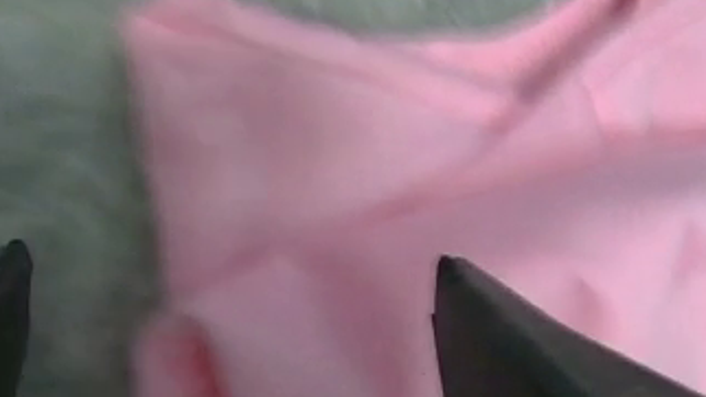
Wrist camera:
(1) left/right distance from the fingertips to the pink cloth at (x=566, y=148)
Answer in centimeters.
Solution: 8.7 cm right.
(2) Moving forward 15 cm along where it's aimed, does the hand stay short of the pink cloth? True or false?
Solution: False.
